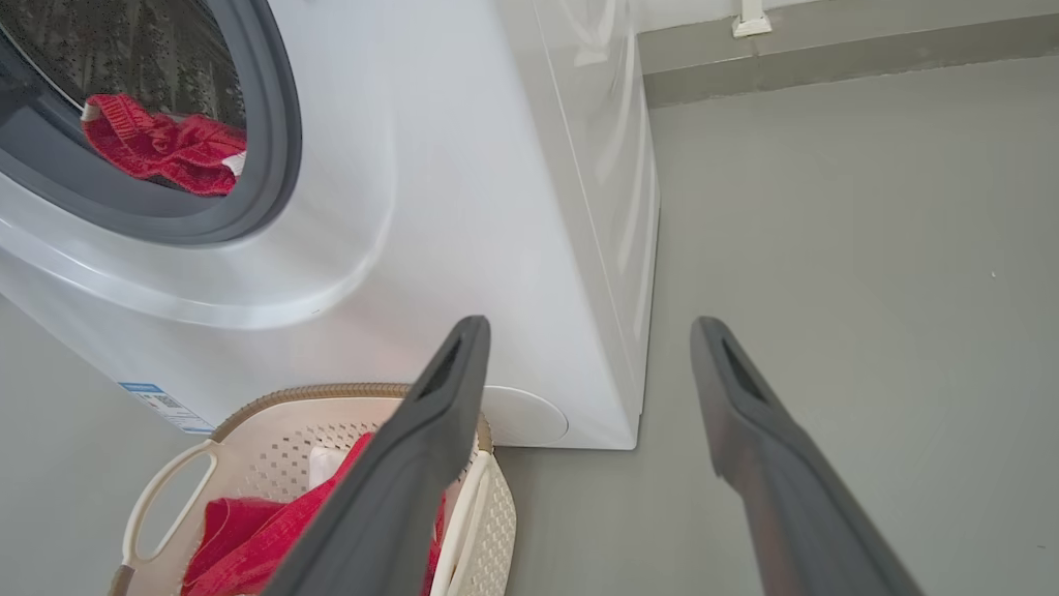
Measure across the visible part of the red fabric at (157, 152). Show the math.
Real span ≈ 4.9 cm
Edge pixels: (151, 176), (168, 116)
Apparent span = √((168 − 151)² + (176 − 116)²) = 62 px
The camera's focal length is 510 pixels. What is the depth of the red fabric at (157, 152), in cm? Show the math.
Distance from the camera = focal length × real span ÷ apparent span = 510 × 4.9 ÷ 62 = 40.3 cm
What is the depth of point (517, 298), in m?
0.349
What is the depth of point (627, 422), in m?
0.438
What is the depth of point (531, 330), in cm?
37.0
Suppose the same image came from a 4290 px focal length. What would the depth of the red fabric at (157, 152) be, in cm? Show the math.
Distance from the camera = focal length × real span ÷ apparent span = 4290 × 4.9 ÷ 62 = 339.0 cm
